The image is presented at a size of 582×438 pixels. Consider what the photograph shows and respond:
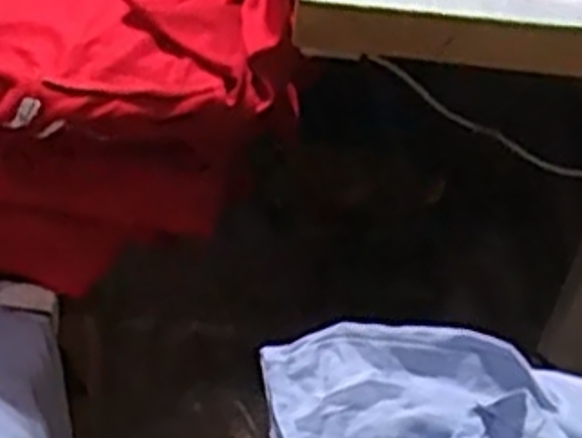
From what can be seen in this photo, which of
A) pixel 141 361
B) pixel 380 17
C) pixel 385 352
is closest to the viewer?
pixel 385 352

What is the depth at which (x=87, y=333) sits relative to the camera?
3.080ft

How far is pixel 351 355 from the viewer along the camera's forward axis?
17.21 inches

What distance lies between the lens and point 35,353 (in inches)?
29.89

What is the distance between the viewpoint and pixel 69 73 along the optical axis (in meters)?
0.686

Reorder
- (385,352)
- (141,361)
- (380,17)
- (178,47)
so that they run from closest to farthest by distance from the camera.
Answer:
(385,352)
(380,17)
(178,47)
(141,361)

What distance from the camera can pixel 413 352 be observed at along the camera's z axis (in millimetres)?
440

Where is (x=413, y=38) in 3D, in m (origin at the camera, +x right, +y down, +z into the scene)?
(0.080, -0.118, 0.677)

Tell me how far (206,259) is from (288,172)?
178 millimetres

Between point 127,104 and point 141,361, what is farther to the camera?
point 141,361

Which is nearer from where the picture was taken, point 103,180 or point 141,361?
point 103,180

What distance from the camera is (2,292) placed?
2.620 ft

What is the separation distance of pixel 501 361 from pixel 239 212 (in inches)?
40.49

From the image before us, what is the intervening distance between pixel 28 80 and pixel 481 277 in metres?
1.078

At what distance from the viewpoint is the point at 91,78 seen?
0.692m

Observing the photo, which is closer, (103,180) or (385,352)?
(385,352)

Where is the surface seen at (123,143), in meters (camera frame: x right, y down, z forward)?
(-0.121, -0.054, 0.749)

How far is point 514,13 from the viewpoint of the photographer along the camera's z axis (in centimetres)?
69.9

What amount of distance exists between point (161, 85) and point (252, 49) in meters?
0.095

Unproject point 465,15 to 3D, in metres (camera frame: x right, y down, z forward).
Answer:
(0.115, -0.134, 0.681)

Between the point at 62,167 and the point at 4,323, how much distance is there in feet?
0.406

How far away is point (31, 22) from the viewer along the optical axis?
28.91 inches

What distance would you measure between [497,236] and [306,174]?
32.7 centimetres
